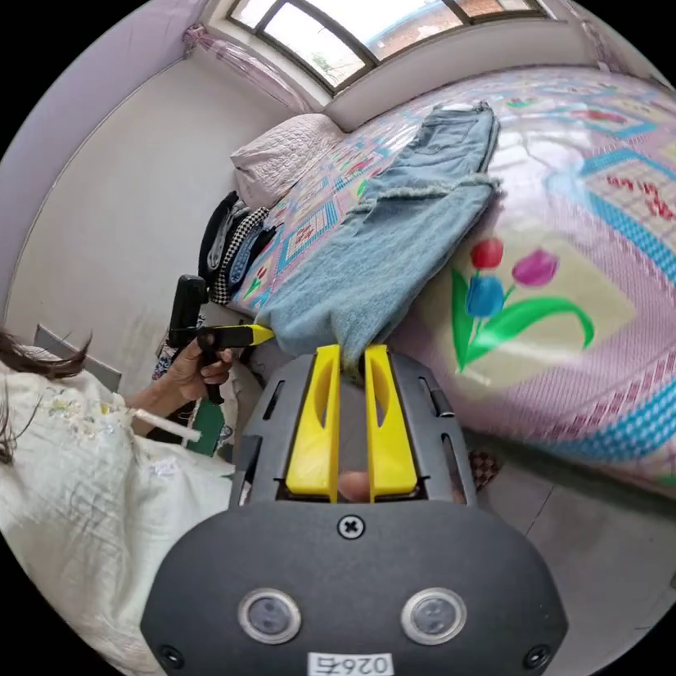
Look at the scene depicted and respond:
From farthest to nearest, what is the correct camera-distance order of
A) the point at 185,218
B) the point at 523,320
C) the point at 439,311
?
1. the point at 185,218
2. the point at 439,311
3. the point at 523,320

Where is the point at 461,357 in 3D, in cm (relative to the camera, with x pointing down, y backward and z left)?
(1.5, -18.1, -10.5)

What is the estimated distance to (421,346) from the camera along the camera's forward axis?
21.4 cm

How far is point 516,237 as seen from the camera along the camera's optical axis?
18.5 cm

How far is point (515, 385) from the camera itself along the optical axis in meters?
0.14

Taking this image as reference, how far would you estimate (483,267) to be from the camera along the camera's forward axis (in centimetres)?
20.1

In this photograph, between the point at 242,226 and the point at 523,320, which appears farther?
the point at 242,226

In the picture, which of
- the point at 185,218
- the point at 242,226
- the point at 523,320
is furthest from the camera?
the point at 185,218

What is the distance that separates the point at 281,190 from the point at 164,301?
1.27 m

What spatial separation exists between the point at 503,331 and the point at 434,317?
0.230 feet

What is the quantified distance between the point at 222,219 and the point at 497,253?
1.03 meters

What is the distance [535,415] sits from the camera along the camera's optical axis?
125 mm

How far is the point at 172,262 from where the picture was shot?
1582 millimetres

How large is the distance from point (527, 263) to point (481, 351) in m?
0.10

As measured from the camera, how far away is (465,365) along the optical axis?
175mm

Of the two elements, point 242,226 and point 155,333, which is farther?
point 155,333

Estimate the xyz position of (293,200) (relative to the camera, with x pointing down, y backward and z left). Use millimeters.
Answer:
(-771, -1191, 261)

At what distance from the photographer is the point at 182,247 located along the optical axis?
1.60 meters

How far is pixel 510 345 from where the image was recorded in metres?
0.15

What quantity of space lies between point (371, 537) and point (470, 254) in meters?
0.26

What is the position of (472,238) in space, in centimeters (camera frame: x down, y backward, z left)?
(-11.6, -22.4, -14.9)

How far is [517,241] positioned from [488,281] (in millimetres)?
61

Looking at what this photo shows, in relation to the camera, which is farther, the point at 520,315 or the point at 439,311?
the point at 439,311
